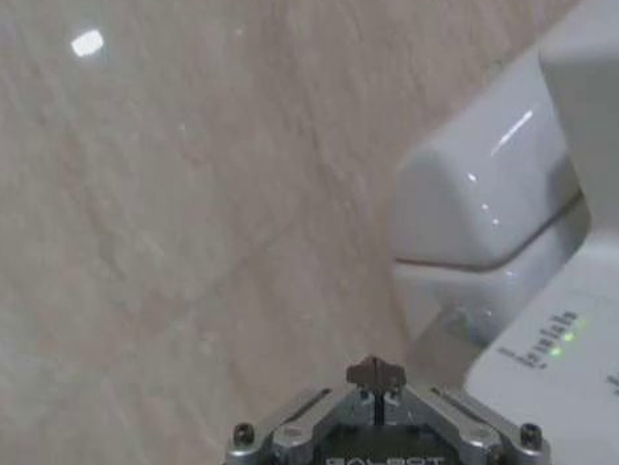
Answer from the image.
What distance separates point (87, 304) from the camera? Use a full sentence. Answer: Point (87, 304) sits 13.8 inches from the camera.
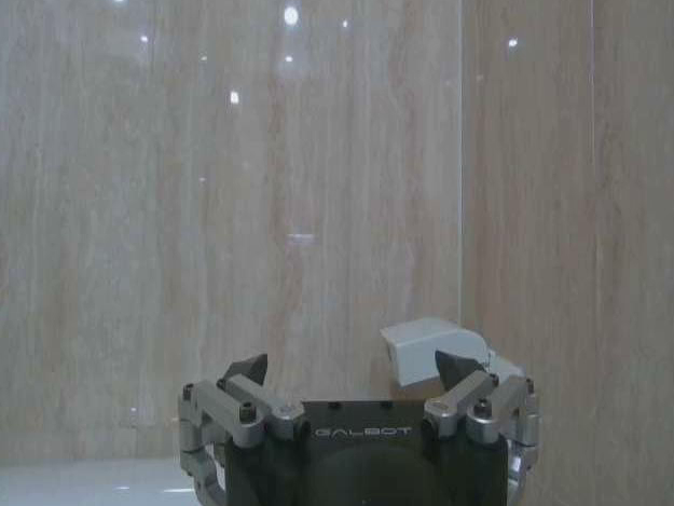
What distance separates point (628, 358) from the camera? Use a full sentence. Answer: Point (628, 358) sits 11.1 inches from the camera.
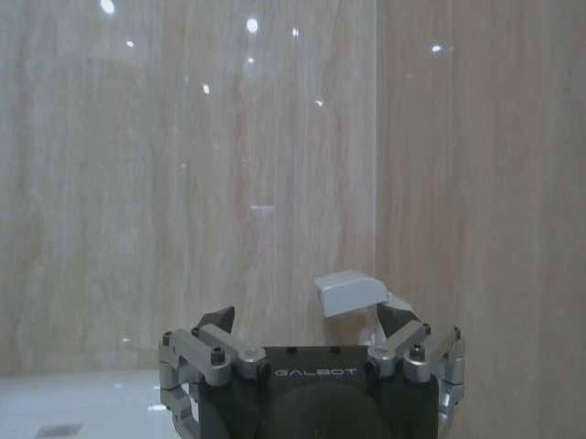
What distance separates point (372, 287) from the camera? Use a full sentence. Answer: Point (372, 287) sits 18.8 inches from the camera.
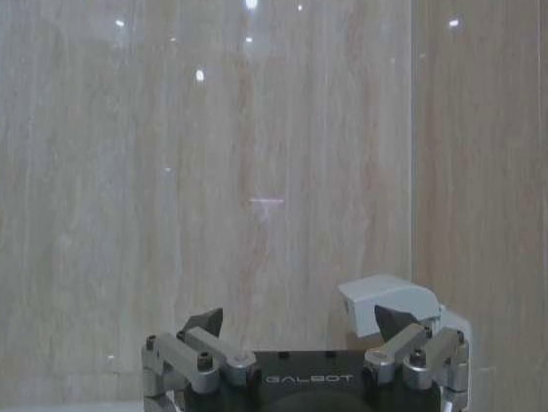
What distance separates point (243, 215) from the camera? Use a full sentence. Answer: Point (243, 215) sits 17.8 inches from the camera.
